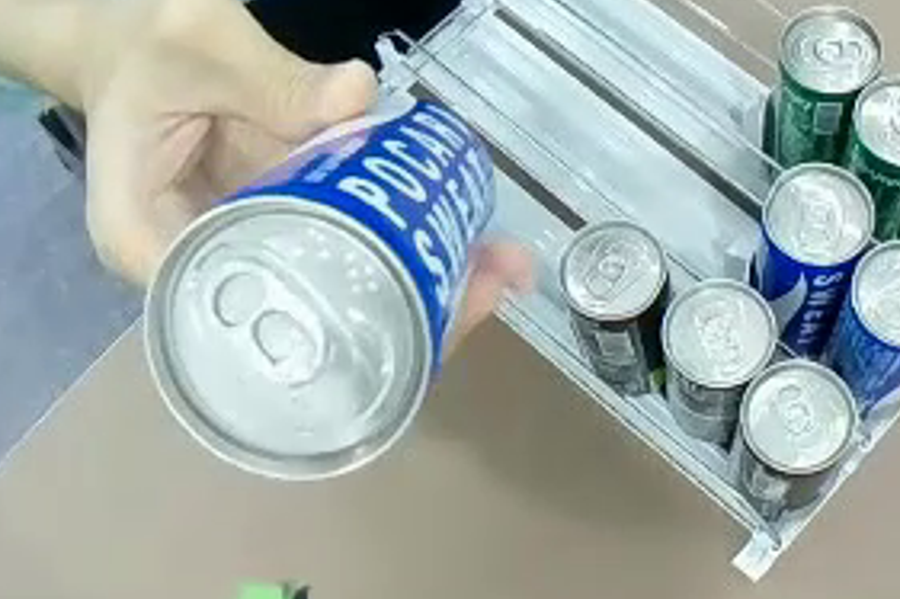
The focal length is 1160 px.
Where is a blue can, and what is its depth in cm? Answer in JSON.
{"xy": [818, 206], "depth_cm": 52.4}
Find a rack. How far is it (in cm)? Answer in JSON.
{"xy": [616, 110], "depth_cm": 70.7}
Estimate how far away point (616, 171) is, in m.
0.686
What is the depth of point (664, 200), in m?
0.677
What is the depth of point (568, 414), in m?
0.633
